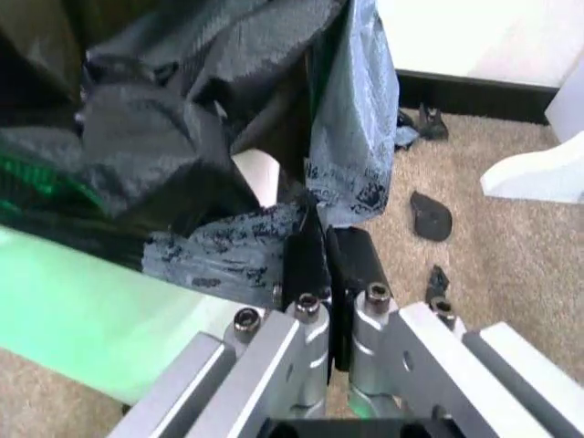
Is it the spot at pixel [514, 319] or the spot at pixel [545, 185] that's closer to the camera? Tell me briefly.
I'd say the spot at pixel [514, 319].
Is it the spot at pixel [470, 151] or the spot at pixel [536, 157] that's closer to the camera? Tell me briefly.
I'd say the spot at pixel [536, 157].
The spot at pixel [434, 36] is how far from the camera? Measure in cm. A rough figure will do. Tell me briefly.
45 centimeters.
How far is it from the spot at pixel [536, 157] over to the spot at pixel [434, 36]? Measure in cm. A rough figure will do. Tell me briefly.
About 19 centimeters.
